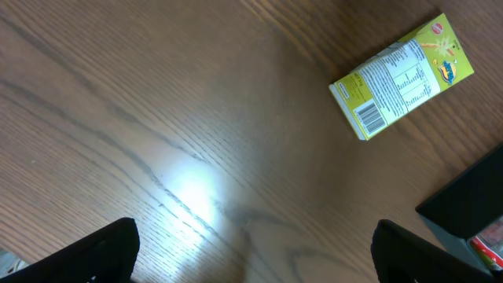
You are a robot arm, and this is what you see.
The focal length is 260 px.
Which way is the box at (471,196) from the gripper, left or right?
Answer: Right, that's it.
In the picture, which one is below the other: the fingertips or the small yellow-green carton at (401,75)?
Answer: In the picture, the fingertips are below the small yellow-green carton at (401,75).
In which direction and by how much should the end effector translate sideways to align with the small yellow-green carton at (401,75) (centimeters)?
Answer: Close to 16.8 centimeters right.
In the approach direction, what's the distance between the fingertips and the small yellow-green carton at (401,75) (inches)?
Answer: 8.7 inches forward.
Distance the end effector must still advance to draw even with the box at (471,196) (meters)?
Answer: The box at (471,196) is 0.173 meters ahead.
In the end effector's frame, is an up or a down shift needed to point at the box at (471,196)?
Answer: The gripper should go down.
